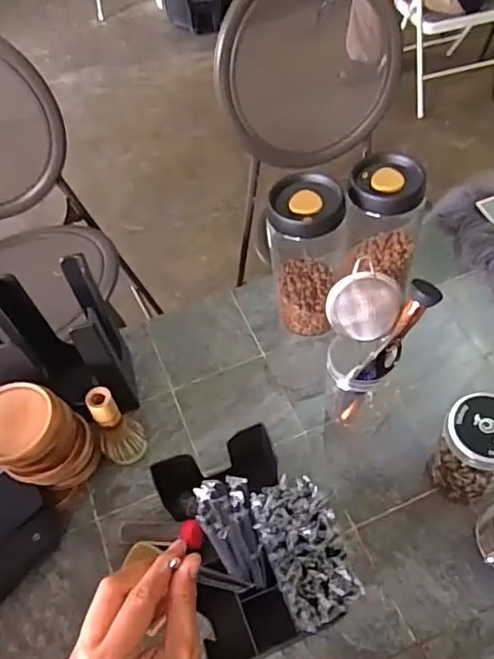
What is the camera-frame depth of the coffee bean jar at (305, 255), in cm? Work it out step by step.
Edge pixels: (305, 172), (305, 336)
Actual size across the line of sight ≈ 23.3 cm
Apparent size = 336 - 172 = 164 px
Focal length ≈ 530 px
Distance from the camera = focal length · actual size / apparent size = 530 · 23.3 / 164 = 75.3 cm
